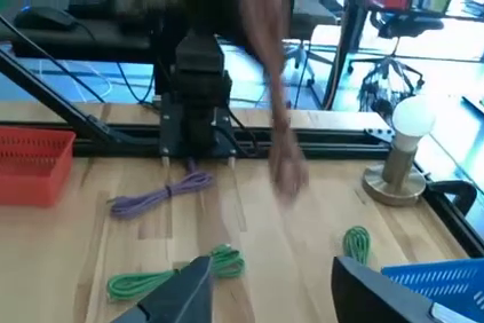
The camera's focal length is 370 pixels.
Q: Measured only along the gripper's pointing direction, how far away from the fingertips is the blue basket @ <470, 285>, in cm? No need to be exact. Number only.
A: 28
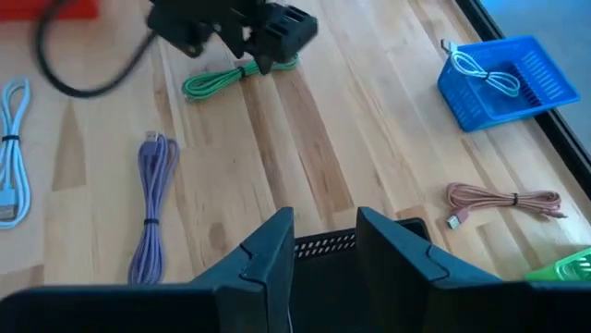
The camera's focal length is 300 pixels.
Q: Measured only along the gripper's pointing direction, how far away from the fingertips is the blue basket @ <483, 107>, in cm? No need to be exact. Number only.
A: 27
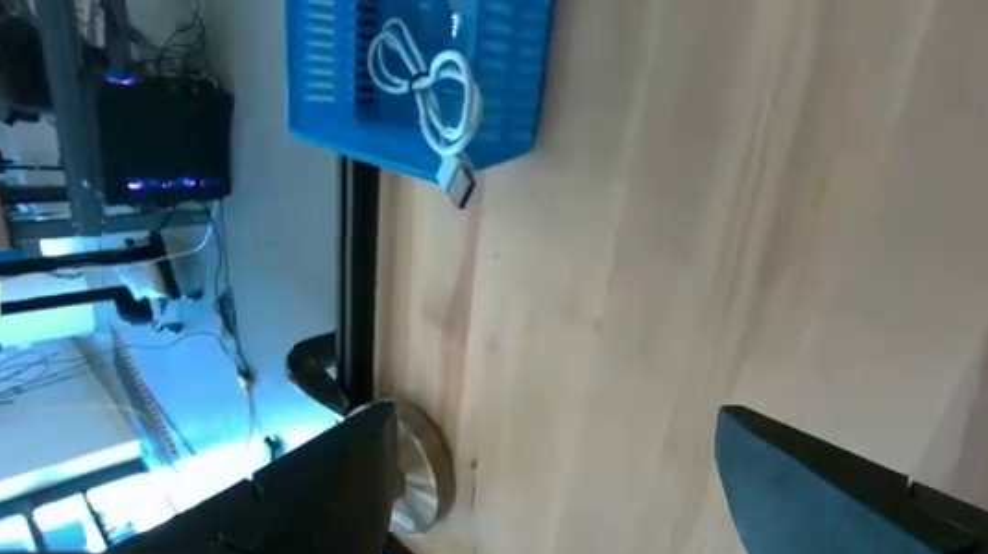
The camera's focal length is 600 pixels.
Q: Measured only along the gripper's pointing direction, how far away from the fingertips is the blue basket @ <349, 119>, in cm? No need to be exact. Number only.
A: 28
